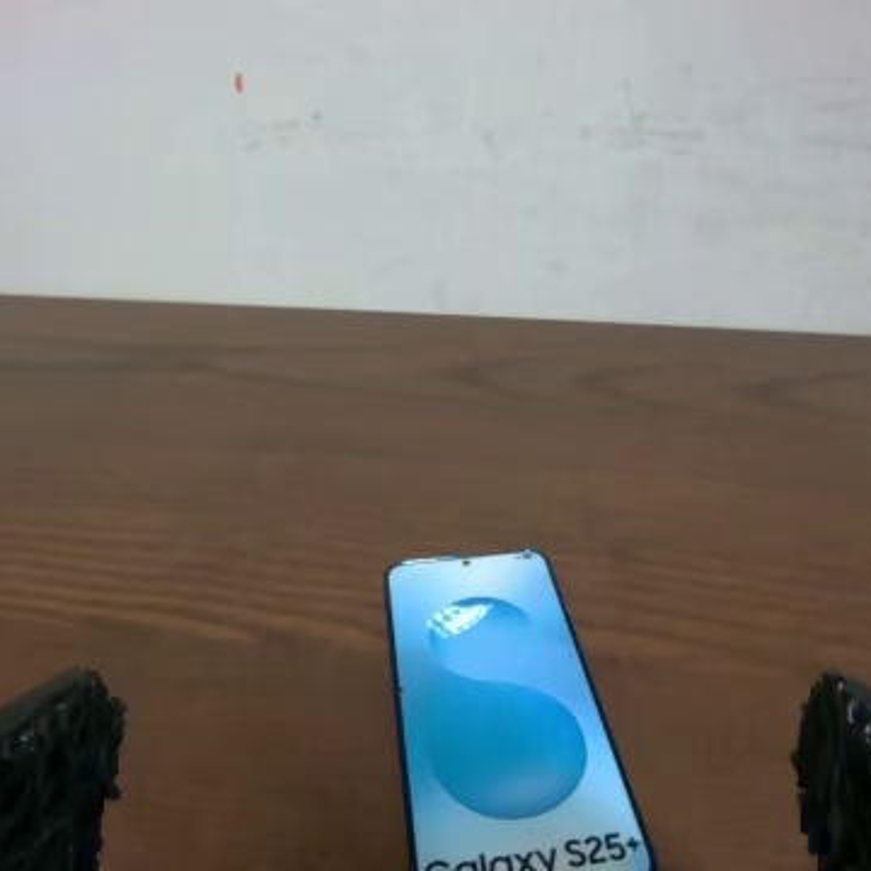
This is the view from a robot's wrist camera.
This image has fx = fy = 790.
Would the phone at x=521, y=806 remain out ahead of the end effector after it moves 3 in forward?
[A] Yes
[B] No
A
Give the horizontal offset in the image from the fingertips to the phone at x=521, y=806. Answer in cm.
1.9 cm to the right
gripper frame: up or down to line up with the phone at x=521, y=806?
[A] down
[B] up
A
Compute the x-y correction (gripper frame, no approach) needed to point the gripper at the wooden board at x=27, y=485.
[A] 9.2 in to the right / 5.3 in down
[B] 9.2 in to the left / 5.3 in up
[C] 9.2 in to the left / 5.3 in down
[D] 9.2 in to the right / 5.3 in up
C
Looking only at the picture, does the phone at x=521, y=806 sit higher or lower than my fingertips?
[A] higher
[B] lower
B
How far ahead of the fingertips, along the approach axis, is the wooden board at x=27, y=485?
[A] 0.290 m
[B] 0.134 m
A
